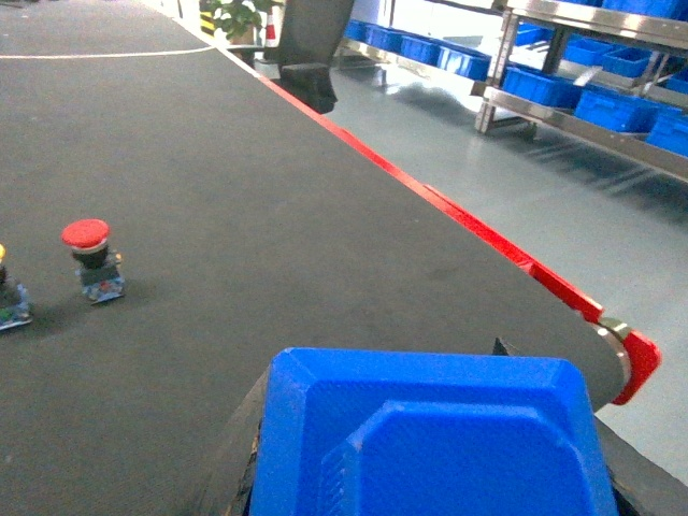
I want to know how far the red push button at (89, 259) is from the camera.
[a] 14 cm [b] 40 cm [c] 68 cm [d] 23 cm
b
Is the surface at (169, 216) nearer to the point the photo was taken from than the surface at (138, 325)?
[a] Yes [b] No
b
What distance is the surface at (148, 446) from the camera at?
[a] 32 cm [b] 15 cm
a
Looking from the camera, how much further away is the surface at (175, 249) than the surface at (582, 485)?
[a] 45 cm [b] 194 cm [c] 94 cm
a
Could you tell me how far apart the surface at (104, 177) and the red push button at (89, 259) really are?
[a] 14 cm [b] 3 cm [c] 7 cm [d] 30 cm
d
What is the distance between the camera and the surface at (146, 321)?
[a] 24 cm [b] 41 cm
b
